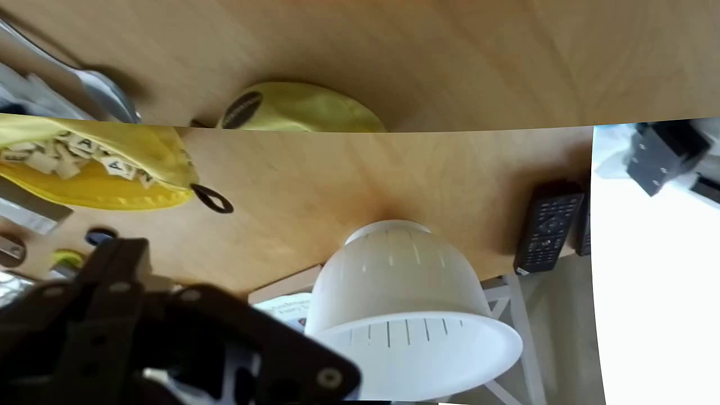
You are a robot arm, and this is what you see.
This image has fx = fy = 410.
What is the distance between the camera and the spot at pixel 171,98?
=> That's 41 centimeters.
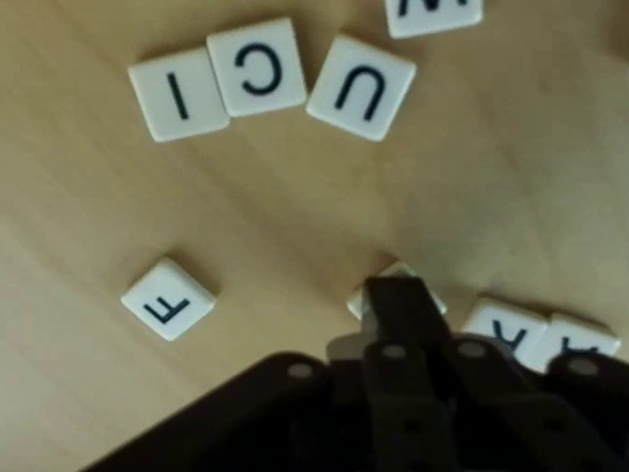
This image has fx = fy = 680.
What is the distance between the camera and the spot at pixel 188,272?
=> That's 17 centimeters.
